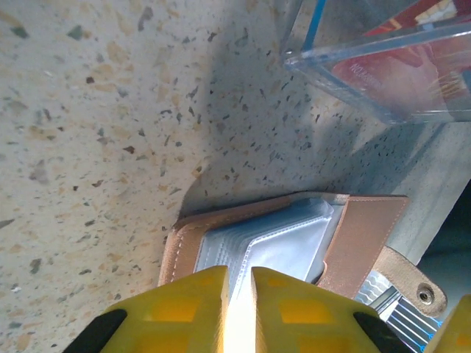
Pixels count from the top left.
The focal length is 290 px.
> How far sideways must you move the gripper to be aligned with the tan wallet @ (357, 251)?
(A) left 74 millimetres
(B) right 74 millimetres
B
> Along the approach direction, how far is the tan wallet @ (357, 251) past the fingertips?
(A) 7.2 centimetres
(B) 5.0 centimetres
A
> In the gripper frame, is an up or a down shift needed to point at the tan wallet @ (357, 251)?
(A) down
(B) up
A
